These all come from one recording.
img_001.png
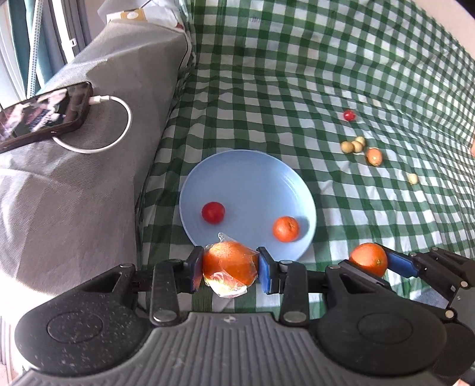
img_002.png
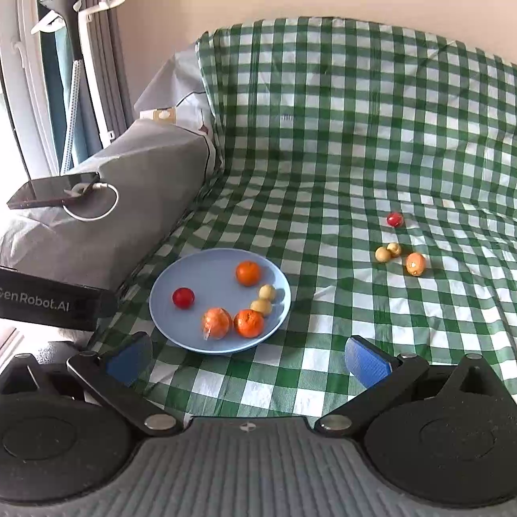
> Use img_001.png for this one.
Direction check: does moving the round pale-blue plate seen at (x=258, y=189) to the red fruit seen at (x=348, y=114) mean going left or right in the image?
right
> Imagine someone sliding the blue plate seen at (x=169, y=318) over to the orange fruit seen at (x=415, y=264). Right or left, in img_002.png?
right
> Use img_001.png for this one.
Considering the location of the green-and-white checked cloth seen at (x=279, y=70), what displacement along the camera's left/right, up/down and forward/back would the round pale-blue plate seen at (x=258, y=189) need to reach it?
9.4 centimeters right, then 34.8 centimeters up, then 19.8 centimeters forward
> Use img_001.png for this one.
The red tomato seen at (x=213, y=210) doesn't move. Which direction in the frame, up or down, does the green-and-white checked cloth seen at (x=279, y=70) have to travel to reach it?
down
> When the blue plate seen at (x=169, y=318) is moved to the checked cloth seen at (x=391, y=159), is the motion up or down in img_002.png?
up
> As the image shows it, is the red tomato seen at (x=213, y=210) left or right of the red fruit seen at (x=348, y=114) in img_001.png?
left
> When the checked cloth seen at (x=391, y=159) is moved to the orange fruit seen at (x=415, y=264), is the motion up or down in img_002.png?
down
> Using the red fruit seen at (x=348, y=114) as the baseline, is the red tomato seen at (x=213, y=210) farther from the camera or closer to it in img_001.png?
closer
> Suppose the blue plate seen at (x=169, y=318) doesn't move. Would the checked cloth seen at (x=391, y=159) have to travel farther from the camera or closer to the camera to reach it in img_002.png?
closer
